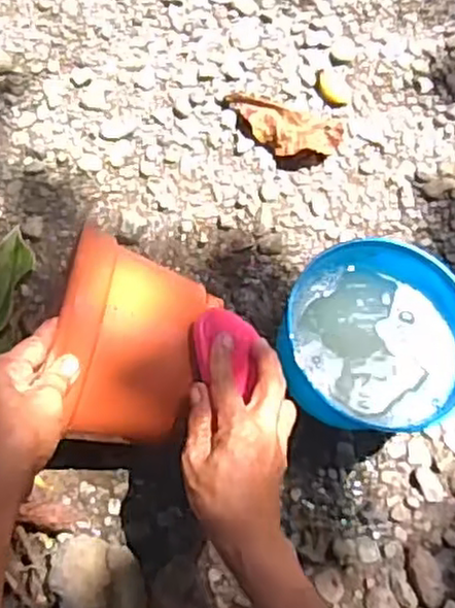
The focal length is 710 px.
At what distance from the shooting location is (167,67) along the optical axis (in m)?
0.825

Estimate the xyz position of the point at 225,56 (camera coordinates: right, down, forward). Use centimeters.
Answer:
(-0.3, -30.2, 83.4)

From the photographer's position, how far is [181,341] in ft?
1.882

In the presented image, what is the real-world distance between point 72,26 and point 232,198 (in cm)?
30.9

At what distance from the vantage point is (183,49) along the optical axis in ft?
2.741

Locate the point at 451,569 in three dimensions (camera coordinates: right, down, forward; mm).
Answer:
(192, 227, 660)

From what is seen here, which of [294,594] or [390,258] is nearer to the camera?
[294,594]

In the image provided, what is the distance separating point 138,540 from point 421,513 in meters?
0.255

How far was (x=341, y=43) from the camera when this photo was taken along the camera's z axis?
0.855m

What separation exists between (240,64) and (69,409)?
495 mm

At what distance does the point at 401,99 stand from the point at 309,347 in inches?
14.55

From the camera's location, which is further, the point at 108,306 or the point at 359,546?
the point at 359,546

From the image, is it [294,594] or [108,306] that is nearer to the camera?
[294,594]

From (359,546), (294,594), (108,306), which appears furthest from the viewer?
(359,546)

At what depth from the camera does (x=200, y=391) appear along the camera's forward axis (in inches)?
21.22

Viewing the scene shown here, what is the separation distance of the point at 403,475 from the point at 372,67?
47.0cm

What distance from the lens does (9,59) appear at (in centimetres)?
81.3

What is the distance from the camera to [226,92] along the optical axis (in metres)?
0.815

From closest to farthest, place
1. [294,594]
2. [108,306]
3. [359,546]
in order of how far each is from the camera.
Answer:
[294,594] < [108,306] < [359,546]

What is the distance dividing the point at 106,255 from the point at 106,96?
0.321 metres

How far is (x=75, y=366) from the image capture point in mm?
516

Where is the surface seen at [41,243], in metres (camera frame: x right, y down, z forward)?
(-0.198, -0.065, 0.732)

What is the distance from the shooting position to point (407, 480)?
68.3 cm
